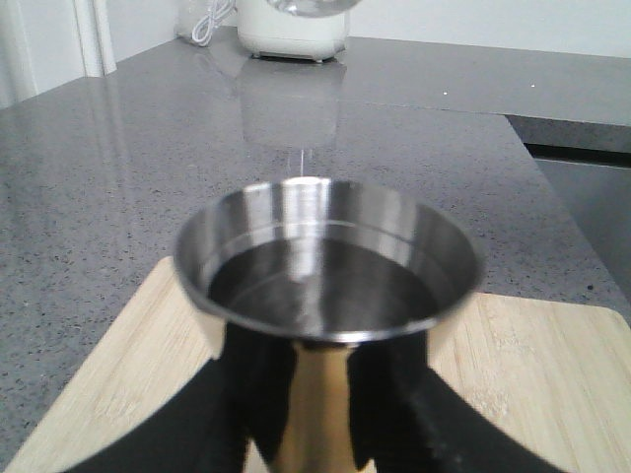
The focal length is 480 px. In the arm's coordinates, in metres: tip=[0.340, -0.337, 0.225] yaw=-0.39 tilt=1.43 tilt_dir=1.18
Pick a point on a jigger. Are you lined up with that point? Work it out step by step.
Jigger: pixel (320, 278)
Spot straight below the gripper: (314, 354)
Gap right in the picture ≈ 0.001 m
Gap up in the picture ≈ -0.005 m, after correcting for the viewing angle (in raw pixels, the point is above the landing spot)
Picture right, in the arm's axes = (cos(yaw), sin(yaw)) = (cos(-0.39), sin(-0.39)) = (0.925, -0.380)
Picture up, in the arm's axes = (-sin(yaw), cos(yaw)) = (0.380, 0.925)
Move = gap right × picture right + gap up × picture up = 0.001 × (0.925, -0.380) + (-0.005) × (0.380, 0.925) = (-0.001, -0.005) m
Target = tip + move = (0.340, -0.337) + (-0.001, -0.005) = (0.339, -0.342) m
Distance to move = √((-0.001)² + (-0.005)²) = 0.005 m
Lined up (within 0.02 m)? 0.005 < 0.02, so yes
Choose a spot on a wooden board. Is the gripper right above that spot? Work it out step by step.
Wooden board: pixel (542, 367)
Spot straight below the gripper: (314, 354)
Gap right in the picture ≈ 0.117 m
Gap up in the picture ≈ 0.092 m, after correcting for the viewing angle (in raw pixels, the point is below the landing spot)
Picture right, in the arm's axes = (cos(yaw), sin(yaw)) = (cos(-0.39), sin(-0.39)) = (0.925, -0.380)
Picture up, in the arm's axes = (-sin(yaw), cos(yaw)) = (0.380, 0.925)
Move = gap right × picture right + gap up × picture up = 0.117 × (0.925, -0.380) + 0.092 × (0.380, 0.925) = (0.143, 0.041) m
Target = tip + move = (0.340, -0.337) + (0.143, 0.041) = (0.483, -0.296) m
Distance to move = √(0.143² + 0.041²) = 0.149 m
Lined up (within 0.02 m)? 0.149 ≥ 0.02, so no
